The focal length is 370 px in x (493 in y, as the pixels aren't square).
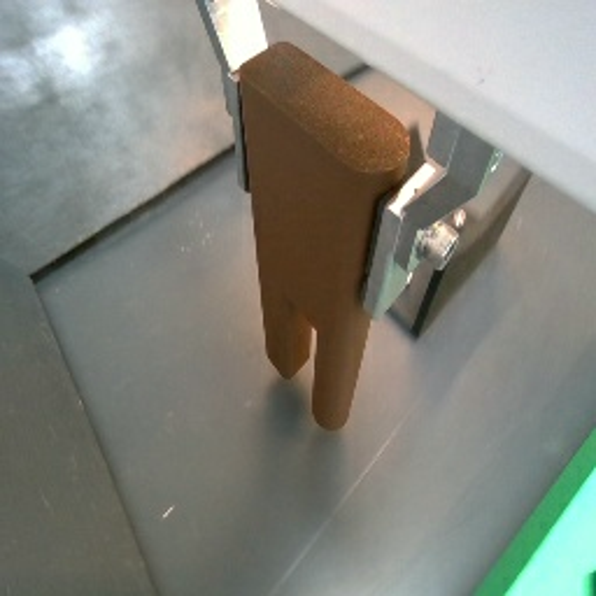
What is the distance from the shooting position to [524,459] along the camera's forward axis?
23.6 centimetres

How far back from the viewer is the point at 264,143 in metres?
0.133

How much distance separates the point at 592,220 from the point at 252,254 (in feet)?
1.041

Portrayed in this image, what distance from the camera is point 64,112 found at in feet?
0.968

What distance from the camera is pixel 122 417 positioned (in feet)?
0.803

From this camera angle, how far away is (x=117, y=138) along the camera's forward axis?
314 millimetres

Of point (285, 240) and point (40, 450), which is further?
point (40, 450)

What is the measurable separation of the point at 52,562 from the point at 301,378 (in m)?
0.158

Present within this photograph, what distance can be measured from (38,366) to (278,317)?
16.4cm

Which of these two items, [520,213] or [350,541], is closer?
[350,541]

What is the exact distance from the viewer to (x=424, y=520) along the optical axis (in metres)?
0.219

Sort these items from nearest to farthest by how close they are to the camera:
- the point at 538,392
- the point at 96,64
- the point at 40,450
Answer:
the point at 40,450 < the point at 538,392 < the point at 96,64

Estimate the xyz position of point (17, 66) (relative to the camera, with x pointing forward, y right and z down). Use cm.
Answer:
(28.1, -21.3, -13.7)

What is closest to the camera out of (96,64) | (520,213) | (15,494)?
(15,494)

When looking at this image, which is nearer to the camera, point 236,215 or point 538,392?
point 538,392

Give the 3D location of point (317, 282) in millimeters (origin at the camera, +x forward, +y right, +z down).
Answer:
(148, 11, -5)

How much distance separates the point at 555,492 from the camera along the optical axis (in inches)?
8.41

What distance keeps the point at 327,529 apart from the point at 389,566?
0.038 m

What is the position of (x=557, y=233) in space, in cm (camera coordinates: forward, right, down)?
(33.0, 24.4, -4.6)

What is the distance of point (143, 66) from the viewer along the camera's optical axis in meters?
0.322

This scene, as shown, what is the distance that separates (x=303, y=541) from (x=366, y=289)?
5.31 inches

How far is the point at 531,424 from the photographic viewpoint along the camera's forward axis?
0.809ft

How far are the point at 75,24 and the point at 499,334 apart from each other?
1.278 ft
